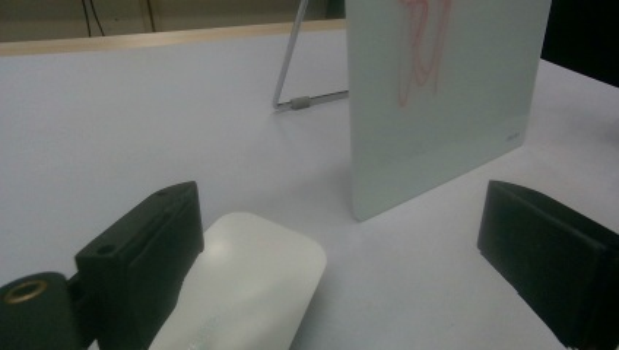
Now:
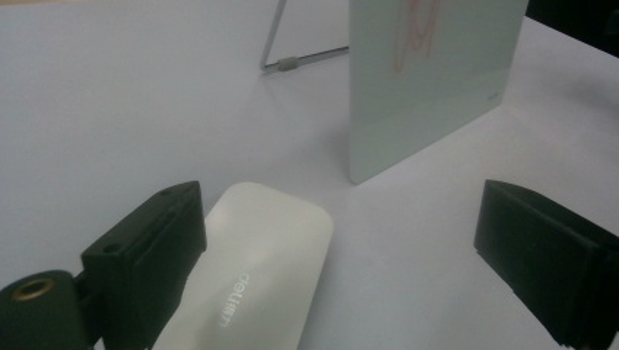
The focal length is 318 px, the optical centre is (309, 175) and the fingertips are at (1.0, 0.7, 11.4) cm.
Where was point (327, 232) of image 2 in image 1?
[320, 266]
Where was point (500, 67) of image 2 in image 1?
[518, 107]
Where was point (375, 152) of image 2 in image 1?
[380, 188]
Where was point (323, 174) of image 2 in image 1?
[325, 209]
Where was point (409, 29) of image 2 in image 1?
[412, 64]
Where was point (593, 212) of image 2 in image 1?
out of view
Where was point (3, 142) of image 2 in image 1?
[22, 167]
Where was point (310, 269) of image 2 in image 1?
[296, 303]
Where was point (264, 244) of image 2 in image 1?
[251, 276]
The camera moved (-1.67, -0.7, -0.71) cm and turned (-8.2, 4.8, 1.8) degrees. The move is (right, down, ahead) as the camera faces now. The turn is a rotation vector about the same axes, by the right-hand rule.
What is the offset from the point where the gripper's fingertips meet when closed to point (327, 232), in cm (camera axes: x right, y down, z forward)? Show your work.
In image 1: (320, 266)
Lens distortion: small
Corrected for the turn = (320, 266) rotated by (8.2, -4.8, -1.8) degrees = (295, 218)
Parallax in x = 295 - 327 = -32 px
Pixels from centre = 295 - 309 = -14 px
Depth = (focal length * move right - pixels from centre * move ahead) / parallax = (318 * (-1.67) - (-14) * (-0.71)) / (-32) = (-531.06 - 9.94) / (-32) = -541 / (-32) = 16.9 cm
Right of the camera = (x - centre x) * depth / focal length = (327 - 309) * 16.9 / 318 = 1.0 cm
Down from the camera = (y - centre y) * depth / focal length = (232 - 175) * 16.9 / 318 = 3.0 cm
Offset = (right, down, depth) - fingertips = (1.0, 3.0, 16.9) - (1.0, 0.7, 11.4) = (0.0, 2.3, 5.5) cm
Is that point where the fingertips would close? no
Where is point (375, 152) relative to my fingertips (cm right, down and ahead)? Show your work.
In image 1: (380, 188)
Lens distortion: small
Corrected for the turn = (380, 188) rotated by (8.2, -4.8, -1.8) degrees = (352, 141)
Parallax in x = 352 - 375 = -23 px
Pixels from centre = 352 - 309 = 43 px
Depth = (focal length * move right - pixels from centre * move ahead) / parallax = (318 * (-1.67) - 43 * (-0.71)) / (-23) = (-531.06 - (-30.53)) / (-23) = -500.53 / (-23) = 21.8 cm
Right of the camera = (x - centre x) * depth / focal length = (375 - 309) * 21.8 / 318 = 4.5 cm
Down from the camera = (y - centre y) * depth / focal length = (152 - 175) * 21.8 / 318 = -1.6 cm
Offset = (right, down, depth) - fingertips = (4.5, -1.6, 21.8) - (1.0, 0.7, 11.4) = (3.5, -2.3, 10.4) cm
Is that point where the fingertips would close? no
